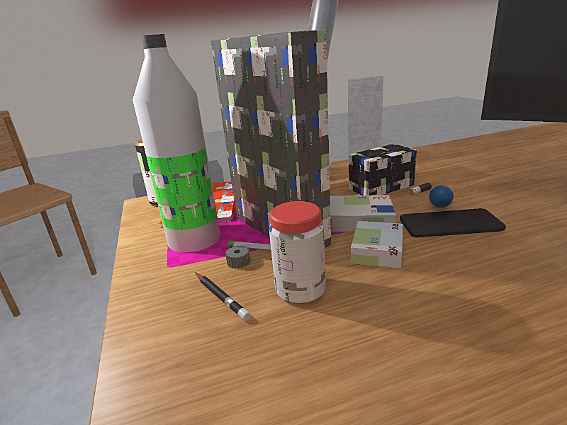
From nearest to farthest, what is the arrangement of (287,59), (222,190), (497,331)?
(497,331) < (287,59) < (222,190)

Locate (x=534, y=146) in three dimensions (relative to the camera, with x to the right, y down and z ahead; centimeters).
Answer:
(63.7, -16.9, 93.5)

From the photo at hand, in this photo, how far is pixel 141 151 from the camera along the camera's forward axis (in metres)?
0.71

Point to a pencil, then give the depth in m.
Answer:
[251,245], 0.569 m

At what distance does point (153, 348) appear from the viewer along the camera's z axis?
40.0 cm

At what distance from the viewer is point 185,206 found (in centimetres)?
54.9

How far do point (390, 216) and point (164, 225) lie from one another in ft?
1.18

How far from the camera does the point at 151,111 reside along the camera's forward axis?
0.49m

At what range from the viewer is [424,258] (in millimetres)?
517

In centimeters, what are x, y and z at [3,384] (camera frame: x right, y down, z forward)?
(-102.8, 63.3, 134.7)

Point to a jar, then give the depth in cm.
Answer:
(298, 251), 41.1 cm

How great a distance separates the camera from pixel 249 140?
557mm

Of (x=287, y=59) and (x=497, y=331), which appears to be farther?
(x=287, y=59)

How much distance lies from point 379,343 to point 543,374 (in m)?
0.14

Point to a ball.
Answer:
(441, 196)

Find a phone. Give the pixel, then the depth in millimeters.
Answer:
(451, 222), 587 millimeters

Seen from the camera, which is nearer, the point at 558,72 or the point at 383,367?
the point at 383,367

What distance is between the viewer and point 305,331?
40.6 cm

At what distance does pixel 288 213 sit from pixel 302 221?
1.02 inches

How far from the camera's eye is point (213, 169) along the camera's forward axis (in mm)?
2712

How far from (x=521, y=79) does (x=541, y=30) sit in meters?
0.07
